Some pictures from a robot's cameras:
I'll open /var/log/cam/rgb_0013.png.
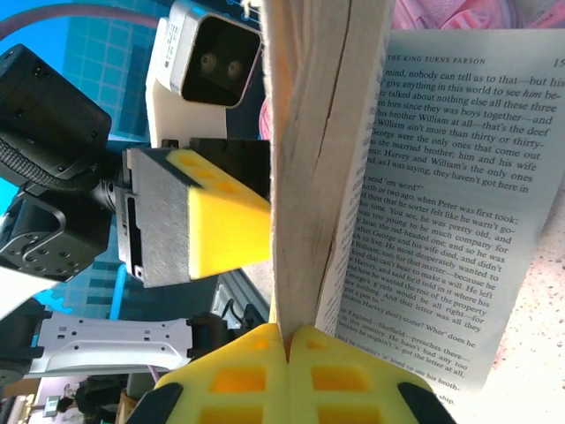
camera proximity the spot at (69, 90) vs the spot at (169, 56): the spot at (169, 56)
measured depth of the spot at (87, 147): 206 millimeters
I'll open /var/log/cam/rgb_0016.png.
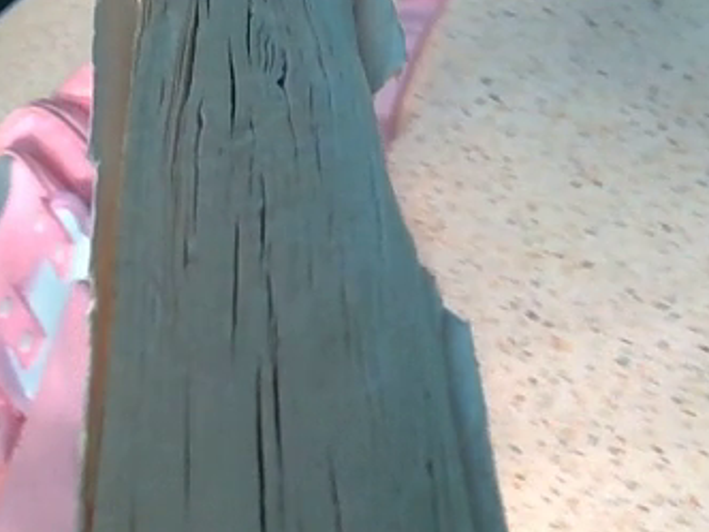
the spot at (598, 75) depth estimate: 339 millimeters
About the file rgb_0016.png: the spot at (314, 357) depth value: 65 millimeters
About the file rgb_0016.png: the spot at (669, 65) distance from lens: 322 millimeters
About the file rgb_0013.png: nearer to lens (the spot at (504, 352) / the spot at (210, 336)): the spot at (504, 352)
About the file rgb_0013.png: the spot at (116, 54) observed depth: 681 millimeters
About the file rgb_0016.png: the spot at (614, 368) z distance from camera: 311 millimeters
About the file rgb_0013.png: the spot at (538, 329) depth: 252 millimeters
